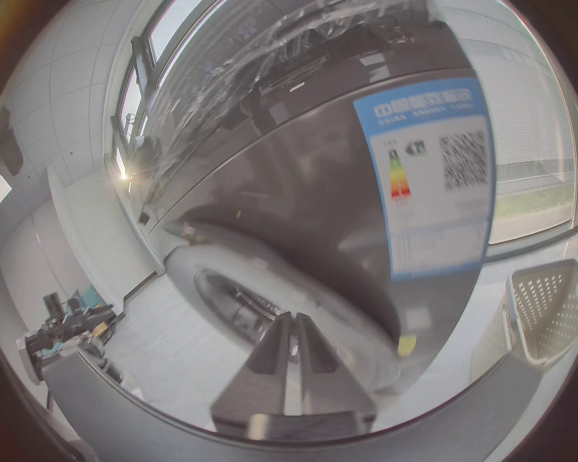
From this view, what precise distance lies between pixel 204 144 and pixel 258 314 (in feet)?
1.412

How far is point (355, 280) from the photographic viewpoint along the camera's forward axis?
10.7cm

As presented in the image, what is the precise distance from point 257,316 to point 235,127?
1.452 feet

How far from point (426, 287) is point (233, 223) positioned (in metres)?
0.159

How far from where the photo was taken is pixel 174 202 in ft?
0.519

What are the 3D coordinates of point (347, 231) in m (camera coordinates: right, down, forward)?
(0.034, 0.000, 0.090)

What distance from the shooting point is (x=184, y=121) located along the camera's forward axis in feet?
0.279

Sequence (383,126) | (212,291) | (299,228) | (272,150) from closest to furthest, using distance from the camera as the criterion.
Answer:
1. (383,126)
2. (272,150)
3. (299,228)
4. (212,291)

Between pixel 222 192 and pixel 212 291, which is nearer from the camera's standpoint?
pixel 222 192

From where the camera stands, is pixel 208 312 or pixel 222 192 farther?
pixel 208 312

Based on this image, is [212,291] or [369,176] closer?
[369,176]

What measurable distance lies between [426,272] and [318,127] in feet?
0.352

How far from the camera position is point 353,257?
9.8 centimetres

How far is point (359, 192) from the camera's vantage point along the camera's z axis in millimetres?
75

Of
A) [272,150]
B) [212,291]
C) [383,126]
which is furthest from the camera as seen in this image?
[212,291]

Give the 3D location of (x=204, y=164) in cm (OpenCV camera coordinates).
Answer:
(-6.5, -5.1, 10.5)

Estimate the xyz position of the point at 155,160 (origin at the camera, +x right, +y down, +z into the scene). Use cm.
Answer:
(-14.5, -7.6, 12.7)

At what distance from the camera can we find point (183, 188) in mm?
133

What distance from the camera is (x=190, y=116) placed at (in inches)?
3.19

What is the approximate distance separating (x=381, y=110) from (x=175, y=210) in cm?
21.7

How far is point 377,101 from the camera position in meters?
0.049

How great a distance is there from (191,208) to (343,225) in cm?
14.9

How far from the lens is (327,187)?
81 mm
